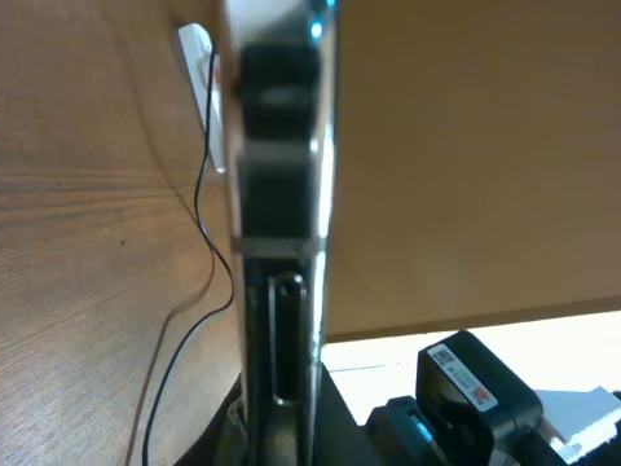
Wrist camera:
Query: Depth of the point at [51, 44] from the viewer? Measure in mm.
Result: 322
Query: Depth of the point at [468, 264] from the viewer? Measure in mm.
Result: 900
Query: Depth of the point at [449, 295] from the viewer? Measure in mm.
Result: 921
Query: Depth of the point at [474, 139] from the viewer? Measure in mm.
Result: 863
